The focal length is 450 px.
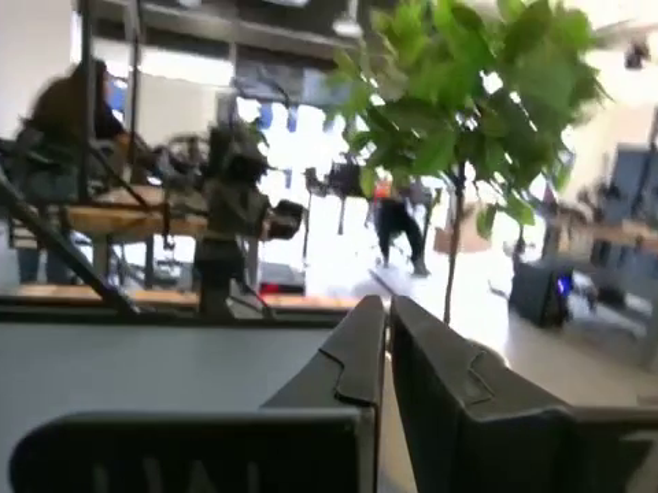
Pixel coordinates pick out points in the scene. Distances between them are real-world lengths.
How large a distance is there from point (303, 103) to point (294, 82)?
0.209m

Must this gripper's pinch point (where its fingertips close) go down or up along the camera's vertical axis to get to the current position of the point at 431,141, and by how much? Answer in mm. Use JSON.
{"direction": "up", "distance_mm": 106}

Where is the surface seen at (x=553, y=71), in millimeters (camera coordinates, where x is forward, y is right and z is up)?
(378, 195, 152)

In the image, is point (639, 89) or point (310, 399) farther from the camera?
point (639, 89)

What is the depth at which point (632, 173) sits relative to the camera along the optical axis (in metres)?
3.618

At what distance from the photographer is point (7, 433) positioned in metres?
0.501

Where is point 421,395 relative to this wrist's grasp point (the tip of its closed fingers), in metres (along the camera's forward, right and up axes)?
(-0.033, 0.000, -0.006)

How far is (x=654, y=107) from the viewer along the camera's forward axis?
364.4 cm

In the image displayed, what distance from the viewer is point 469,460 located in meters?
0.055

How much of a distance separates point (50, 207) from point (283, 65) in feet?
9.534

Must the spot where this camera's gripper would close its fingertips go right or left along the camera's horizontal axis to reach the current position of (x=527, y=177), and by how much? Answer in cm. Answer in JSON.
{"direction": "right", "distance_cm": 15.0}

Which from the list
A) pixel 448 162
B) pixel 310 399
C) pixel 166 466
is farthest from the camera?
pixel 448 162

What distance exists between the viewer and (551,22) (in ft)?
1.241

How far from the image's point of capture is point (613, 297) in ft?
11.017

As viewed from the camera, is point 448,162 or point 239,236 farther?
point 239,236

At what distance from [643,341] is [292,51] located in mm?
3782

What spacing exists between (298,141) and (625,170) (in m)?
2.941

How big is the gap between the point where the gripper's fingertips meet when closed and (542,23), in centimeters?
38.1

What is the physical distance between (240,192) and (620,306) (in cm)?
362.2

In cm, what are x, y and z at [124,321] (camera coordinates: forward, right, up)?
(82.2, -36.7, -13.4)

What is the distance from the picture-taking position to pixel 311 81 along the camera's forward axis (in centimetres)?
436.3

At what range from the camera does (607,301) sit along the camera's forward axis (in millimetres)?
3368

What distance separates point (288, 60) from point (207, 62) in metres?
0.741

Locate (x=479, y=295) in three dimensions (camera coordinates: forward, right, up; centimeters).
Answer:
(401.9, 136.9, -44.2)

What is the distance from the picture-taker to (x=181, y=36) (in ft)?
13.175

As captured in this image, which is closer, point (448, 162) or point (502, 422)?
point (502, 422)

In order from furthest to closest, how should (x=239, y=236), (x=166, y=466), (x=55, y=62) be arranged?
(x=55, y=62), (x=239, y=236), (x=166, y=466)
